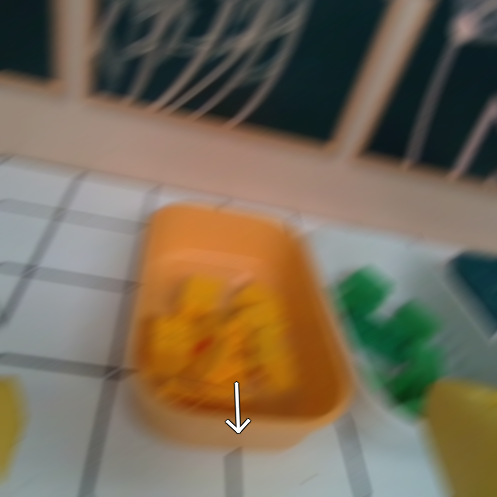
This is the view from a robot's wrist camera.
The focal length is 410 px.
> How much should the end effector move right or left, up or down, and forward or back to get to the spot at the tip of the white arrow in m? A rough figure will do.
Right: 0.01 m / down: 0.16 m / forward: 0.12 m.
